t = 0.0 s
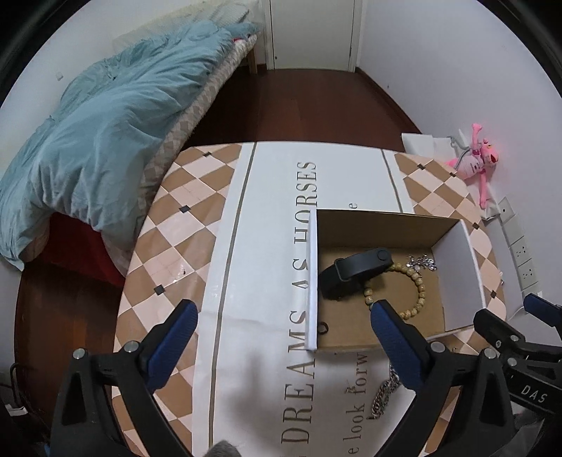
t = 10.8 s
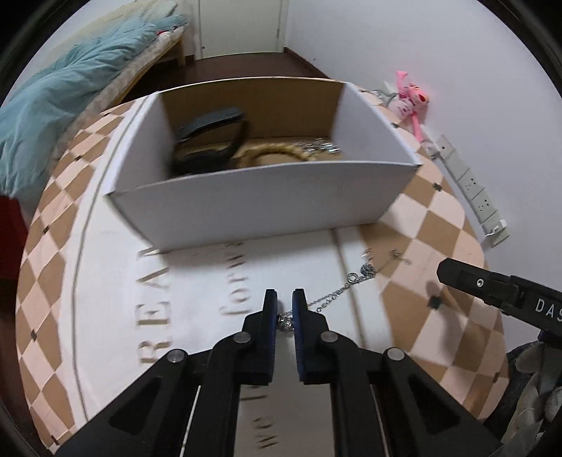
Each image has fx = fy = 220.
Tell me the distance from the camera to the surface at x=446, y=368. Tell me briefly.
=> It's about 116 millimeters away.
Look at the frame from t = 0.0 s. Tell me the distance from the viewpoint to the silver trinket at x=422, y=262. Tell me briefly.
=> Roughly 234 millimeters.
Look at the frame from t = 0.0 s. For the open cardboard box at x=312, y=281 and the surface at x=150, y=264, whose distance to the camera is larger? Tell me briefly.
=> The surface at x=150, y=264 is the more distant one.
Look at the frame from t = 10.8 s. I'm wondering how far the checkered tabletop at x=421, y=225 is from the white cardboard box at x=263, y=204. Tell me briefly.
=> Straight line: 158 millimeters.
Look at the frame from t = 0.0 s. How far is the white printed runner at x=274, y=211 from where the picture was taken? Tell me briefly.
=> About 281 millimeters.
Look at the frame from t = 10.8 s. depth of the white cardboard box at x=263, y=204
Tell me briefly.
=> Around 119 millimeters.
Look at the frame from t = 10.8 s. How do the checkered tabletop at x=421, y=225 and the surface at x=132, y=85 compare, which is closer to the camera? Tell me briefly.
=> The checkered tabletop at x=421, y=225, I think.
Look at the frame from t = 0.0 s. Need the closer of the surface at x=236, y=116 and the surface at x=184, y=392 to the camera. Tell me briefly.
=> Closer: the surface at x=184, y=392
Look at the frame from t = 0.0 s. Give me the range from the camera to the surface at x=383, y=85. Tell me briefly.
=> It's 1299 millimeters away.
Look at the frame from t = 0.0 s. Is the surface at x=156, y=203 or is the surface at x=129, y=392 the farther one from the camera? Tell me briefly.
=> That's the surface at x=156, y=203.
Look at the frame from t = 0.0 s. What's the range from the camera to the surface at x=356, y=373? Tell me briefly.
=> Maybe 182 millimeters.
